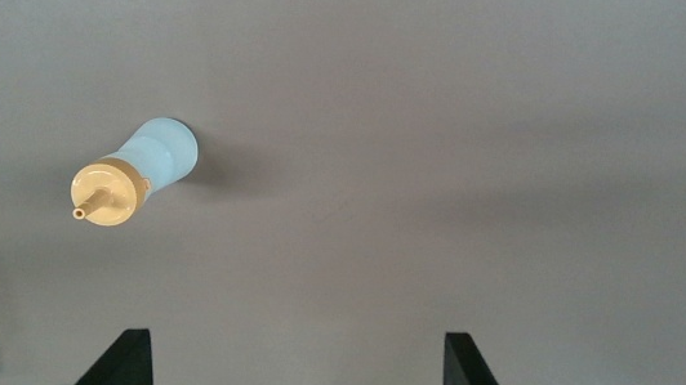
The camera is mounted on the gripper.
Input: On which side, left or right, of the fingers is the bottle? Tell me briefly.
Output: Left, judging by the image.
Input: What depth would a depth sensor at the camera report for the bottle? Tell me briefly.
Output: Its depth is about 17.7 inches.
